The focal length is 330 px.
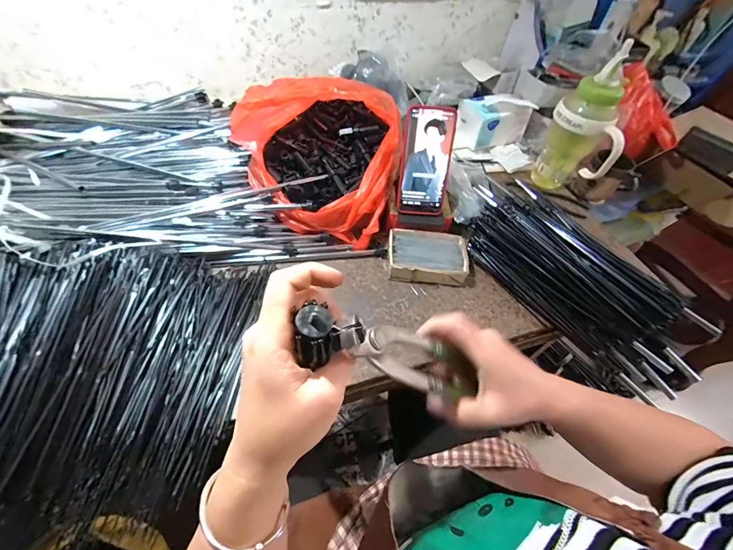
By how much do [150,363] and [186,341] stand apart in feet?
0.15

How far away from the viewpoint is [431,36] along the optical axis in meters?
0.79

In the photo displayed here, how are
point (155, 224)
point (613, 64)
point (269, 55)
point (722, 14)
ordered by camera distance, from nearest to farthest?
point (155, 224), point (613, 64), point (269, 55), point (722, 14)

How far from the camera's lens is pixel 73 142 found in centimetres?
59.6

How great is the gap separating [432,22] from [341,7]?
0.729 ft

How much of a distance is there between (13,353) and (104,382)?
9.7 cm

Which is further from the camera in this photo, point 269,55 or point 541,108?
point 541,108

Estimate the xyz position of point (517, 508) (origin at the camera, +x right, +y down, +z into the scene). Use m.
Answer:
(0.113, 0.175, 0.250)

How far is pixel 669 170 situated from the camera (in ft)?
2.69

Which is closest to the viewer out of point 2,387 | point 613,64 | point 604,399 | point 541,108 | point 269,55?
point 604,399

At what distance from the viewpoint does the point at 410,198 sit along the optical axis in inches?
22.11

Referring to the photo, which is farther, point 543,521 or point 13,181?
point 13,181

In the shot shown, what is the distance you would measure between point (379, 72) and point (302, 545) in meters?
0.84

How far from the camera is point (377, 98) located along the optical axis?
1.883 feet

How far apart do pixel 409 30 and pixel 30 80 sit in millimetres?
754

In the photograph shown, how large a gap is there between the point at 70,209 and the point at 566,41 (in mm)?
1057

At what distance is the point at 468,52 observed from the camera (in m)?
0.85

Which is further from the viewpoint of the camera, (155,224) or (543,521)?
(155,224)

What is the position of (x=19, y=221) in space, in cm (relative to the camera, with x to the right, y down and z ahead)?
(-47.6, -7.3, 45.9)

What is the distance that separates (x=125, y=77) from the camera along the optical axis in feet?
2.16

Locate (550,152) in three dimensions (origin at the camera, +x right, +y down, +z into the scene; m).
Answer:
(0.398, -0.264, 0.722)

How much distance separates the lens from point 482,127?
2.421 feet

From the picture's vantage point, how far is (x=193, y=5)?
0.61 m
